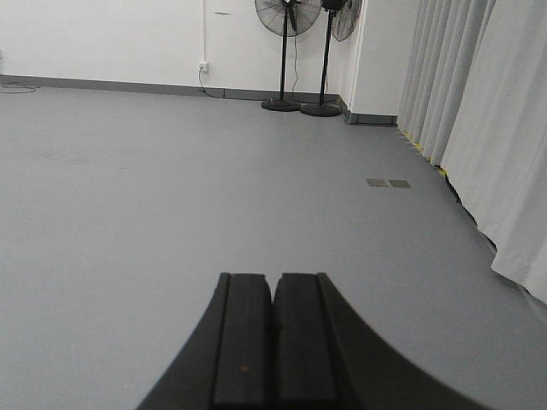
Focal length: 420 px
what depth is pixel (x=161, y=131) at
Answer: Depth: 312cm.
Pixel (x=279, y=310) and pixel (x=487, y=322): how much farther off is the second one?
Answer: Roughly 133cm.
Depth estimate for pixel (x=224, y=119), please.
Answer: About 351cm from the camera.
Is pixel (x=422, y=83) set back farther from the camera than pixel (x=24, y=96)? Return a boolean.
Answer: false
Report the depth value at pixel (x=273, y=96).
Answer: Approximately 418cm.
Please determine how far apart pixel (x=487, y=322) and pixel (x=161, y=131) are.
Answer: That's roughly 245cm.
